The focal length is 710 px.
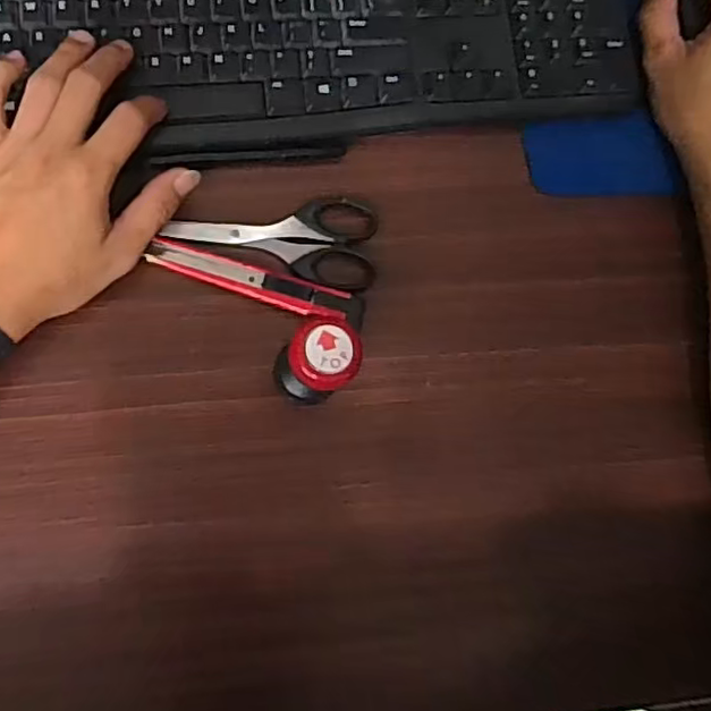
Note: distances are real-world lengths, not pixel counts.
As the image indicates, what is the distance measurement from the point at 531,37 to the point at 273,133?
180 mm

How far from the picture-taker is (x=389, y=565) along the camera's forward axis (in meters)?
0.42

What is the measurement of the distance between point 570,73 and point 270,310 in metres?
0.25

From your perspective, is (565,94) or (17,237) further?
(565,94)

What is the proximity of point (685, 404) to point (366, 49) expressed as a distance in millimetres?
290

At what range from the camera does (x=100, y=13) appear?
39.4cm

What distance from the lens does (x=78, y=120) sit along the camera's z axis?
35.0 centimetres

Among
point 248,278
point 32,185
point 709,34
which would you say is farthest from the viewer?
point 709,34

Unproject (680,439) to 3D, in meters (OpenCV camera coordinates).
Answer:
(0.190, 0.047, 0.459)

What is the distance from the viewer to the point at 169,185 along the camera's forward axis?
38.0 centimetres

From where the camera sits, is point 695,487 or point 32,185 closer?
point 32,185

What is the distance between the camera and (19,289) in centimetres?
34.3

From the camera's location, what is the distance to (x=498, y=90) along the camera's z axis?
455 mm

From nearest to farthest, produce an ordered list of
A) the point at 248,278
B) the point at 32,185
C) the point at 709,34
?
the point at 32,185
the point at 248,278
the point at 709,34

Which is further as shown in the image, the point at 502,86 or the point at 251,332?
the point at 502,86

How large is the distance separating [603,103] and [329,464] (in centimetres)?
29.0

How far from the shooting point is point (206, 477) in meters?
0.40

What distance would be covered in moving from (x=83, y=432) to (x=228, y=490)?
0.286 feet

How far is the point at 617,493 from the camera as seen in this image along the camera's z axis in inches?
17.36

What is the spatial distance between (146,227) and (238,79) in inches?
4.43

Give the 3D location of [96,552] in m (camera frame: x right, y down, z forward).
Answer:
(-0.140, 0.105, 0.381)

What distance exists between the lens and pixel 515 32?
45.8 cm

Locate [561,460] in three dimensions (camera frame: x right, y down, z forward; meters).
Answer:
(0.117, 0.059, 0.441)
